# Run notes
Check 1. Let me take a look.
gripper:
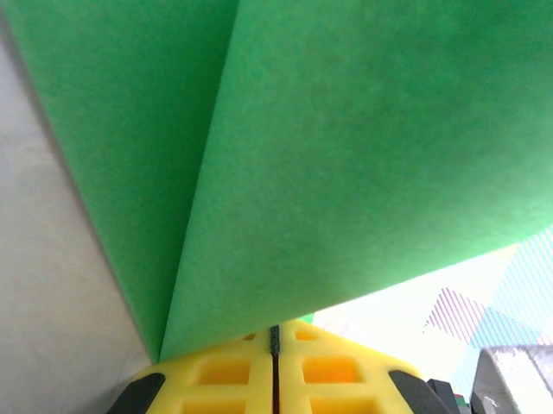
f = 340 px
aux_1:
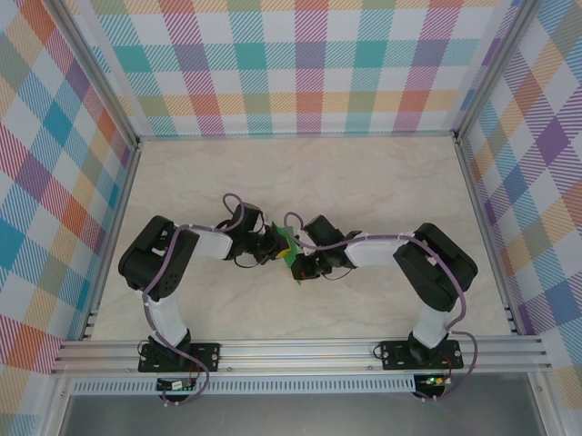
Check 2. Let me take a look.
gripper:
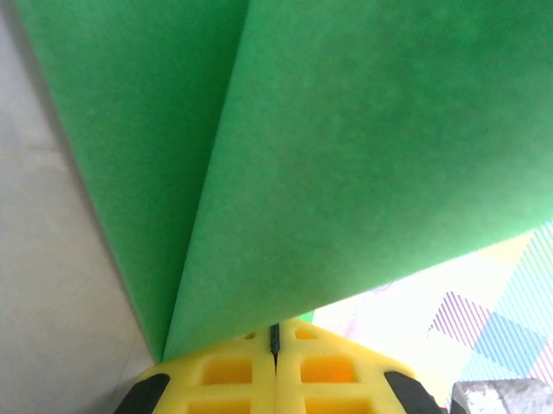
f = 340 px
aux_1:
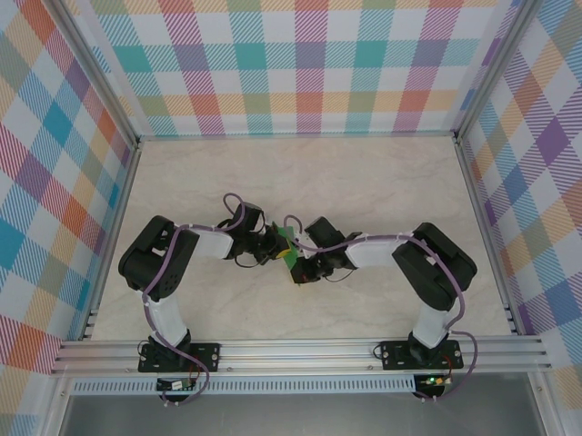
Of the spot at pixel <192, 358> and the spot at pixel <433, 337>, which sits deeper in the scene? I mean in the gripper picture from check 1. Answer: spot at pixel <433, 337>
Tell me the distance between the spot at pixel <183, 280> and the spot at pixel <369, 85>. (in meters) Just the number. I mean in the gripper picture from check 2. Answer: 0.045
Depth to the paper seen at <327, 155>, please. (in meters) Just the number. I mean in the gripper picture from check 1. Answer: 0.043
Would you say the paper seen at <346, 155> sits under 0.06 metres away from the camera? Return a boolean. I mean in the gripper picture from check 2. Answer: true
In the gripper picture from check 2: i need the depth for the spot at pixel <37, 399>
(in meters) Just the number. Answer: 0.049
